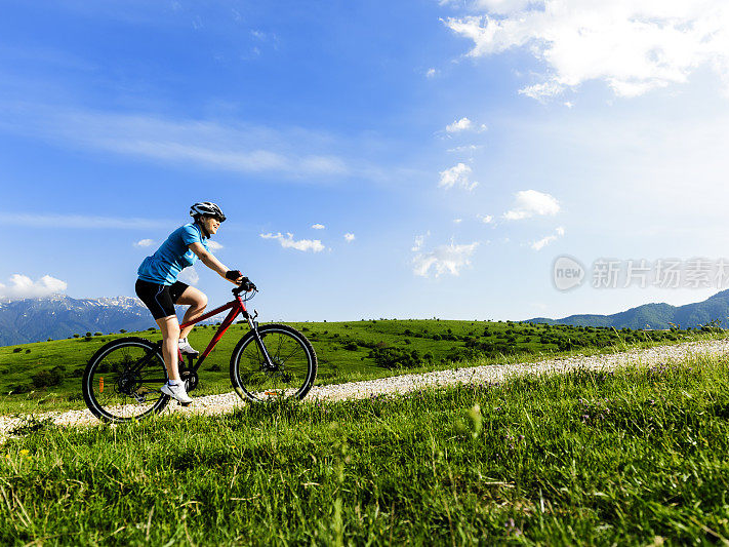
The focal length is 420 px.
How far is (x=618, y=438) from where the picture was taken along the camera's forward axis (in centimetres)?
361

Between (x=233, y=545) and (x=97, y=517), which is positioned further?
(x=97, y=517)

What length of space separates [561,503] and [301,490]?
1.86 meters

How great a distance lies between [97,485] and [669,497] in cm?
423

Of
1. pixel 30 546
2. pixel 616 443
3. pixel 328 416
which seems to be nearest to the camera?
pixel 30 546

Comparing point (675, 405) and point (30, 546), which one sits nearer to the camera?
point (30, 546)

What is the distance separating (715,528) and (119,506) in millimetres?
3808

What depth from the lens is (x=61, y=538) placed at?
279cm

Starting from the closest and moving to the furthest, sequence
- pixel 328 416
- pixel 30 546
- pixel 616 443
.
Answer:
pixel 30 546 → pixel 616 443 → pixel 328 416

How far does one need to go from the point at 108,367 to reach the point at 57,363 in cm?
5967

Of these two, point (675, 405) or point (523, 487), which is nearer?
point (523, 487)

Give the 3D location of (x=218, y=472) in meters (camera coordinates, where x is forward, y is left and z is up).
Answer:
(3.83, 1.31, -1.80)

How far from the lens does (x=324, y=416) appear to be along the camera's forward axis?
6.24 m

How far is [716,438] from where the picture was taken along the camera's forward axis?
134 inches

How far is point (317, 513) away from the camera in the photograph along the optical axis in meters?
2.84

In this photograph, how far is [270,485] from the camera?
11.1ft

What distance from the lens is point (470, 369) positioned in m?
16.5

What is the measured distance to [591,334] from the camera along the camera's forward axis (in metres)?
62.4

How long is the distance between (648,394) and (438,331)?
73.4 meters

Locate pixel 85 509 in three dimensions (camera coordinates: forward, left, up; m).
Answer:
(3.18, 2.08, -1.77)

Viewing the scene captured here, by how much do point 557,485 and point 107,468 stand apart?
379 centimetres

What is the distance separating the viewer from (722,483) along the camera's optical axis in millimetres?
2564

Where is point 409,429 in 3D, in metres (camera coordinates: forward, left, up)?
(4.49, -0.48, -1.67)
